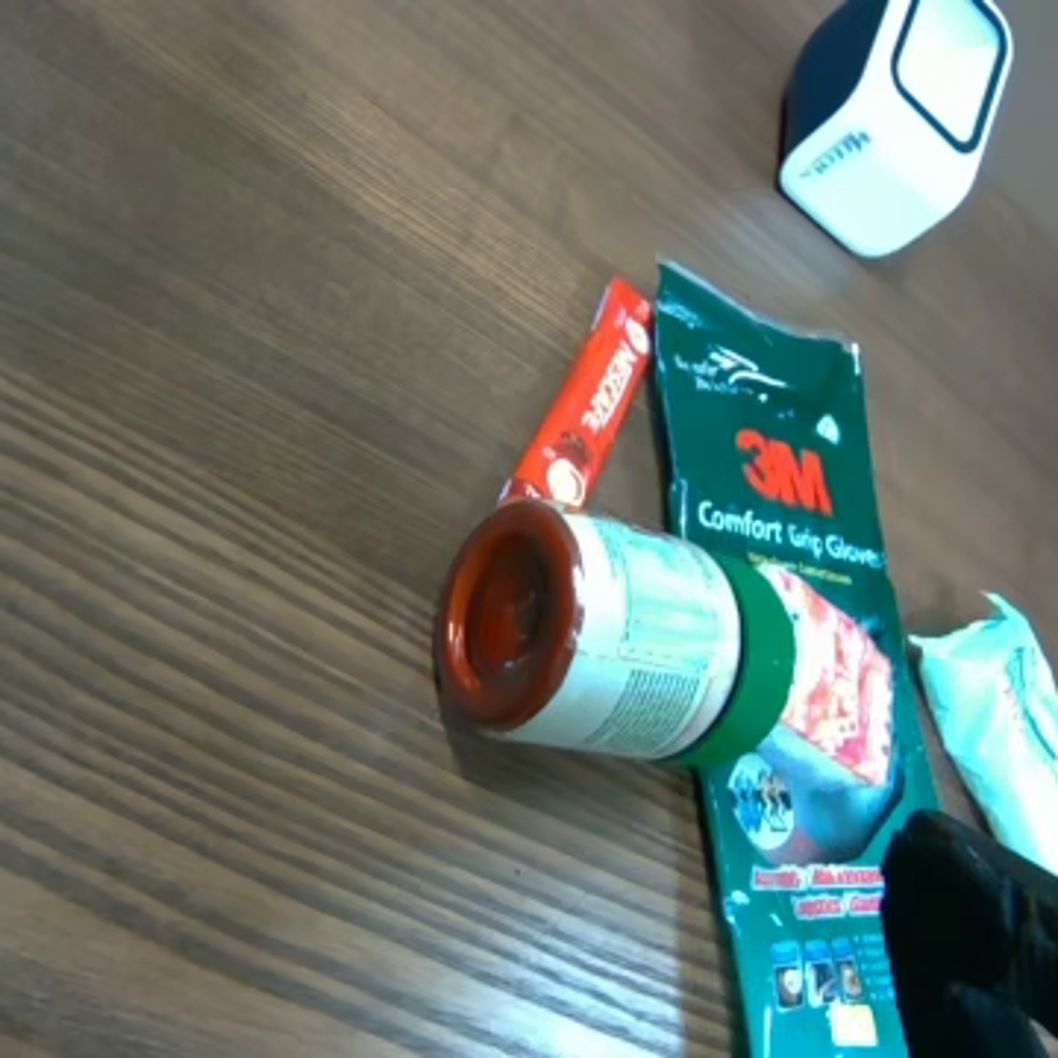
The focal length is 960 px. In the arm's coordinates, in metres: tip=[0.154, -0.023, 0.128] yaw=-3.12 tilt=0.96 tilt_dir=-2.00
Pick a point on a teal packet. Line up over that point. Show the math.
Teal packet: at (812, 806)
Going straight down, the gripper lands at: (52, 884)
Offset right in the image ≈ 0.254 m
Offset up in the image ≈ 0.029 m
Image right, in the arm's axes = (cos(yaw), sin(yaw)) = (cos(-3.12), sin(-3.12)) = (-1.000, -0.022)
Image up, in the arm's axes = (-sin(yaw), cos(yaw)) = (0.022, -1.000)
Move = offset right * image right + offset up * image up = 0.254 * (-1.000, -0.022) + 0.029 * (0.022, -1.000) = (-0.253, -0.035) m
Target = tip + move = (0.154, -0.023) + (-0.253, -0.035) = (-0.099, -0.058) m
Distance to move = sqrt((-0.253)^2 + (-0.035)^2) = 0.255 m
Lined up already (within 0.02 m)? 0.255 >= 0.02, so no
